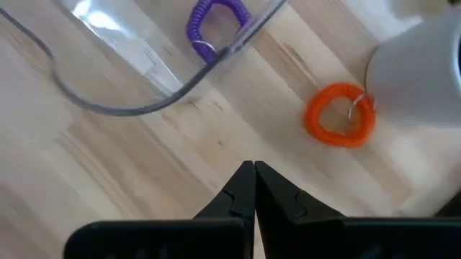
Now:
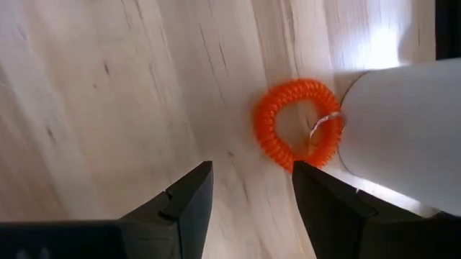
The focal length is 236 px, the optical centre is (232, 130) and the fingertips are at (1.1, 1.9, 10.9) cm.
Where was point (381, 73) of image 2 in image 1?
[389, 42]
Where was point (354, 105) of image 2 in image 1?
[373, 81]
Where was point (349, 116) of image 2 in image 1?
[374, 90]
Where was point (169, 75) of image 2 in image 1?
[249, 130]
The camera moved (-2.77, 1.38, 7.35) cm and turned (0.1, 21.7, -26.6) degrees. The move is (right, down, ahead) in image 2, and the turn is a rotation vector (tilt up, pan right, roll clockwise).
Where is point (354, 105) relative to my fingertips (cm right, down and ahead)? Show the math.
In image 1: (373, 81)
Lens distortion: small
Corrected for the turn = (373, 81) rotated by (-0.1, -21.7, 26.6) degrees = (278, 128)
Shift in x = 278 - 354 = -76 px
Pixels from centre = 278 - 232 = 46 px
Depth = (focal length * move right - pixels from centre * move ahead) / shift = (236 * (-2.77) - 46 * 7.35) / (-76) = (-653.72 - 338.1) / (-76) = -991.82 / (-76) = 13.1 cm
Right of the camera = (x - centre x) * depth / focal length = (354 - 232) * 13.1 / 236 = 6.8 cm
Down from the camera = (y - centre y) * depth / focal length = (105 - 130) * 13.1 / 236 = -1.4 cm
Offset = (right, down, depth) - fingertips = (6.8, -1.4, 13.1) - (1.1, 1.9, 10.9) = (5.7, -3.3, 2.2) cm
Between the fingers? no
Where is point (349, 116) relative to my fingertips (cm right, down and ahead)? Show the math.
In image 1: (374, 90)
Lens distortion: small
Corrected for the turn = (374, 90) rotated by (-0.1, -21.7, 26.6) degrees = (276, 136)
Shift in x = 276 - 349 = -73 px
Pixels from centre = 276 - 232 = 44 px
Depth = (focal length * move right - pixels from centre * move ahead) / shift = (236 * (-2.77) - 44 * 7.35) / (-73) = (-653.72 - 323.4) / (-73) = -977.12 / (-73) = 13.4 cm
Right of the camera = (x - centre x) * depth / focal length = (349 - 232) * 13.4 / 236 = 6.6 cm
Down from the camera = (y - centre y) * depth / focal length = (116 - 130) * 13.4 / 236 = -0.8 cm
Offset = (right, down, depth) - fingertips = (6.6, -0.8, 13.4) - (1.1, 1.9, 10.9) = (5.5, -2.7, 2.5) cm
Between the fingers? no
